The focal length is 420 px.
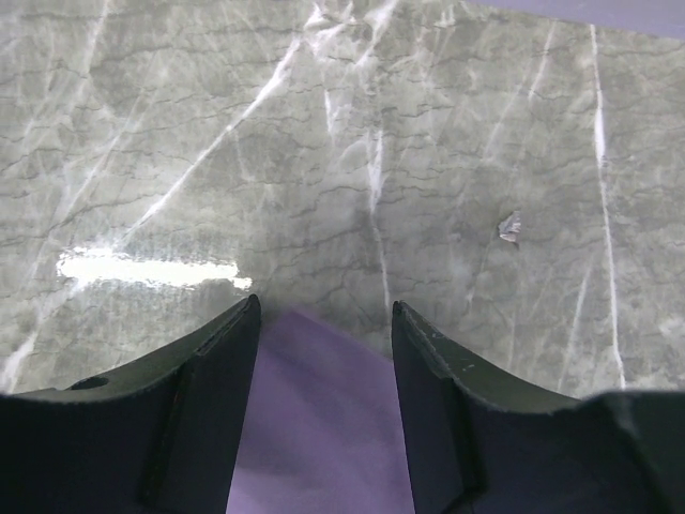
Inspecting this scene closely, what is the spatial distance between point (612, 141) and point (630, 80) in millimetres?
29

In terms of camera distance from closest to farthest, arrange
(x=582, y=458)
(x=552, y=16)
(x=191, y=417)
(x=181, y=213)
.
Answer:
1. (x=582, y=458)
2. (x=191, y=417)
3. (x=181, y=213)
4. (x=552, y=16)

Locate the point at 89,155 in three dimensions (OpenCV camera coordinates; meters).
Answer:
(-0.090, -0.037, 0.148)

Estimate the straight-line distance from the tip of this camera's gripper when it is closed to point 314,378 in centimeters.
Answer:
2.8

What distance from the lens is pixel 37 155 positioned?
5.71 inches

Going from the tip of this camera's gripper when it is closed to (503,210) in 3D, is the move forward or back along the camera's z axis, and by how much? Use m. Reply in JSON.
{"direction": "forward", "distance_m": 0.022}

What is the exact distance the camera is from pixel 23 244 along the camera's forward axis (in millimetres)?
144

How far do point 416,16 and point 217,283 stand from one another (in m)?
0.131

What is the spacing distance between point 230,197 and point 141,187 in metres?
0.031

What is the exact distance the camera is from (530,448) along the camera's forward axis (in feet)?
0.156

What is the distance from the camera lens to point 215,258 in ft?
0.504

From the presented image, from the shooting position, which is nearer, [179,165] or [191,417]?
[191,417]

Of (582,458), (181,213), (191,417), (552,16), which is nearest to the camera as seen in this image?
(582,458)

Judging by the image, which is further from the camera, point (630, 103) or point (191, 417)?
point (630, 103)

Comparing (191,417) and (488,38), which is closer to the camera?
(191,417)

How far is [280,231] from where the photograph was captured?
0.157 metres

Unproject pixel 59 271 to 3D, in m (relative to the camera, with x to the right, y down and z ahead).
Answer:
(-0.099, 0.004, 0.146)

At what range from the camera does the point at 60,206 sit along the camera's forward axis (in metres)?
0.146

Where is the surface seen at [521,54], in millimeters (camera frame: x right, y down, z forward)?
(75, -86, 173)

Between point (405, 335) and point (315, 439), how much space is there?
63mm

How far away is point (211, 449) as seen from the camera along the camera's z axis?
98mm

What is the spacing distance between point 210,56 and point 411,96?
78 millimetres

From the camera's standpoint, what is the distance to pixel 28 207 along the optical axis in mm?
144

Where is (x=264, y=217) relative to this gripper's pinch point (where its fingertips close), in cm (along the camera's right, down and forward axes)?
(-2.2, -3.3, 0.7)

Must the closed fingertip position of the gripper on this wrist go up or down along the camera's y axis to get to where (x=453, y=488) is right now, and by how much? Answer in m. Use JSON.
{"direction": "down", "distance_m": 0.021}

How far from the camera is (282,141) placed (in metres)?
0.158

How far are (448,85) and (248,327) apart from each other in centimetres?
12.2
